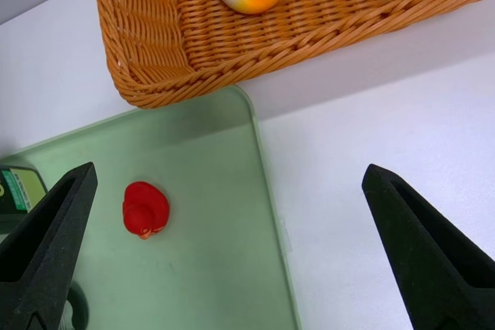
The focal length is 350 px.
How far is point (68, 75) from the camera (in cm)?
39.4
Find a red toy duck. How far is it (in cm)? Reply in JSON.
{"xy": [145, 207], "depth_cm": 31.3}
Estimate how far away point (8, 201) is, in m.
0.332
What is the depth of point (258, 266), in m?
0.307
